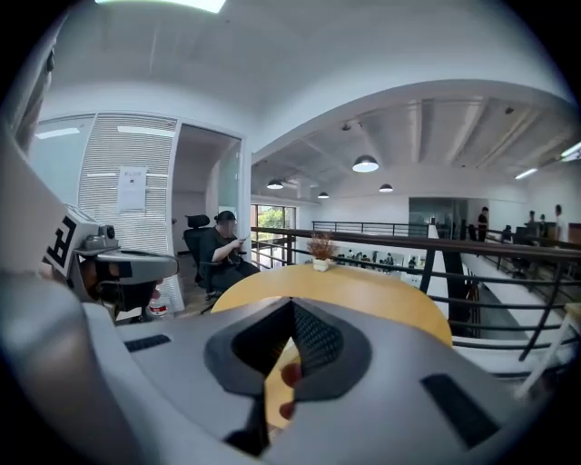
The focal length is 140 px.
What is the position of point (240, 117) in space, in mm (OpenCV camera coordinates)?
(-695, -1560, 1517)

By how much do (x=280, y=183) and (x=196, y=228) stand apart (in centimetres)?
281.2

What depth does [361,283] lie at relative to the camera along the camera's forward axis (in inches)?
23.98

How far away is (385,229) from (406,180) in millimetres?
1886

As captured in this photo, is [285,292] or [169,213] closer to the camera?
[285,292]

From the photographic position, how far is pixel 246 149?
5.411 ft

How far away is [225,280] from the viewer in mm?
1111

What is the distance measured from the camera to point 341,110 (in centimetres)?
88.8

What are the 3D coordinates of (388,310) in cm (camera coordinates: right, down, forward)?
(35.0, 28.4, 38.4)

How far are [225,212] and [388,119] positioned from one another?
363.6 cm

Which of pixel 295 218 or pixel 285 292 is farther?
pixel 295 218

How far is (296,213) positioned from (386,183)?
3.940 m

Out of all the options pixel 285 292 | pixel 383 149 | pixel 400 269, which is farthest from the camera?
pixel 383 149

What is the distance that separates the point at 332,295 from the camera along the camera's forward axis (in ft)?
1.740

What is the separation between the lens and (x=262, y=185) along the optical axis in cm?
452.2

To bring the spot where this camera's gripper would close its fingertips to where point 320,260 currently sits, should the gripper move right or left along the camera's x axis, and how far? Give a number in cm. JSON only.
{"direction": "right", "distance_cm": 19.2}

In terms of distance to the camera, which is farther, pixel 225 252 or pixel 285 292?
pixel 225 252

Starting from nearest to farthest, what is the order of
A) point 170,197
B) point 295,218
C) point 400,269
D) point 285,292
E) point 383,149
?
1. point 285,292
2. point 400,269
3. point 170,197
4. point 383,149
5. point 295,218

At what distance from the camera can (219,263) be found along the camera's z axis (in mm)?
1057

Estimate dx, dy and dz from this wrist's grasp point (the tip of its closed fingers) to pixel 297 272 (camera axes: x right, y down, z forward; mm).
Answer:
(49, 202, 710)

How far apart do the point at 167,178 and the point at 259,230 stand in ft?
4.123

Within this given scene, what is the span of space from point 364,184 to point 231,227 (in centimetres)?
503.5

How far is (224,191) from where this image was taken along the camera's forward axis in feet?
6.223

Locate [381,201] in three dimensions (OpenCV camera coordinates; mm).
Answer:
(3337, -1067, 4417)

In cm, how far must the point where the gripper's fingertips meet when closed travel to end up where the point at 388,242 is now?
89.9

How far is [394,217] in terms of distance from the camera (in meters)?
4.185

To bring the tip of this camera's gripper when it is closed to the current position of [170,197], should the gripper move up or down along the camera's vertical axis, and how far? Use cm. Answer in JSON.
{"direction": "up", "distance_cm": 38.9}
